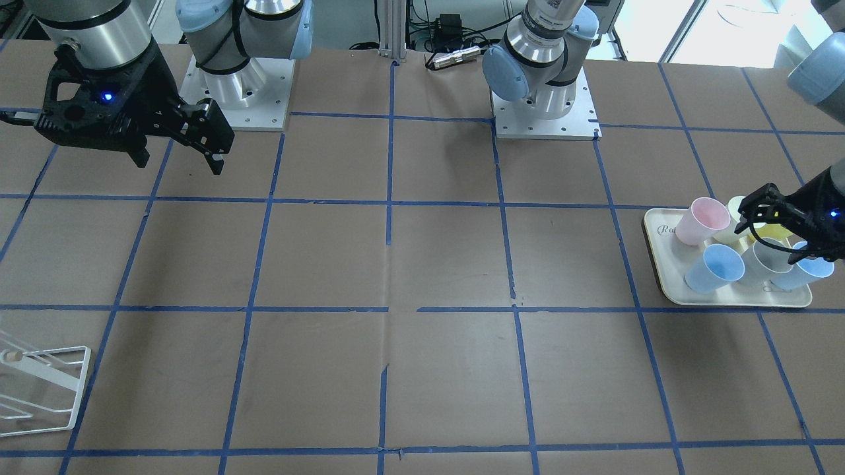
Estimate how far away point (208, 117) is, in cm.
47.7
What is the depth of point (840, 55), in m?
0.527
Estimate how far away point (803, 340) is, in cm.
86.1
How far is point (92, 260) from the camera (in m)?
0.870
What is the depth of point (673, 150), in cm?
108.7
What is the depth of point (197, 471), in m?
0.704
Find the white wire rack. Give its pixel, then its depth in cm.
(67, 367), 76.8 cm
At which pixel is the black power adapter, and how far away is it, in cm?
(448, 26), 226.8 cm
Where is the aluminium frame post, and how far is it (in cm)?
(392, 44), 115.8 cm
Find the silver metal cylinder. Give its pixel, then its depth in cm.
(440, 61), 116.7 cm
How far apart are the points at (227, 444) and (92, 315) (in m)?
0.356
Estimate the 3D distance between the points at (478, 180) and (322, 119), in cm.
39.8
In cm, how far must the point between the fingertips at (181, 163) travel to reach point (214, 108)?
11.5
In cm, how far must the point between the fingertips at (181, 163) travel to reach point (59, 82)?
17.2
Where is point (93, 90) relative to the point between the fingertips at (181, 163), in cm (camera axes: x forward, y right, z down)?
-16.8, 1.4, -3.4
